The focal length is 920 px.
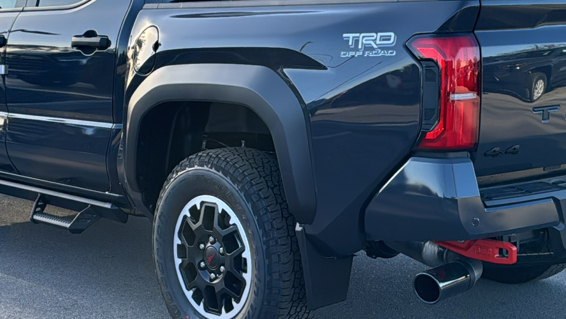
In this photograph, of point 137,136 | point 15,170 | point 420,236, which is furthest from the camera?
point 15,170

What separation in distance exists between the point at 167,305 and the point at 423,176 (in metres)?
1.46

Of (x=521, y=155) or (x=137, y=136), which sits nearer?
(x=521, y=155)

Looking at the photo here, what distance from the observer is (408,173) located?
3.14 metres

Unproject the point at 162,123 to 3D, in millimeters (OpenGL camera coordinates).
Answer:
(-541, 162, -4133)

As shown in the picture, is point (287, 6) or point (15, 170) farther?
point (15, 170)

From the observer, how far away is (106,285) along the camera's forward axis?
15.8 ft

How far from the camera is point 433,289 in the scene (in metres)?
3.26

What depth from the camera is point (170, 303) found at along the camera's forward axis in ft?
13.1

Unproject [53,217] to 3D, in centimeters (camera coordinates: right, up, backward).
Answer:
(-113, -29, -456)

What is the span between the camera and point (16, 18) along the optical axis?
4684 millimetres

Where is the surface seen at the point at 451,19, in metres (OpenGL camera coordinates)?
(0.55, 0.46, -3.00)

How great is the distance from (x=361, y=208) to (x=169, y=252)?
106cm

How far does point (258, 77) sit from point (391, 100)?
23.5 inches

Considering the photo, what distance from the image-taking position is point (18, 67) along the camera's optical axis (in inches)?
182

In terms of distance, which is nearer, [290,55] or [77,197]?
[290,55]

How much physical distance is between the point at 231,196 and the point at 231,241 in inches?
8.9

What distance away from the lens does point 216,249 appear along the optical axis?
3817mm

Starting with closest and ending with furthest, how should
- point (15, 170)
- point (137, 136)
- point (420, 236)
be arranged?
point (420, 236) → point (137, 136) → point (15, 170)

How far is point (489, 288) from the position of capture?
4.84 meters

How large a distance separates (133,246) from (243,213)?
2093 millimetres

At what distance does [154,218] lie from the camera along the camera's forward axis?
162 inches

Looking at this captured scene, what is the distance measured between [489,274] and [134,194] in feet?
6.28
